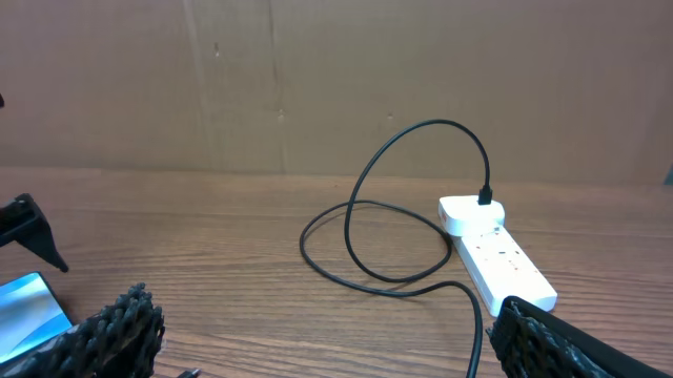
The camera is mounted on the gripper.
- How should the jaws travel relative to themselves to get to the phone, in millimeters?
- Left: 277 millimeters, down: 169 millimeters, forward: 160 millimeters.
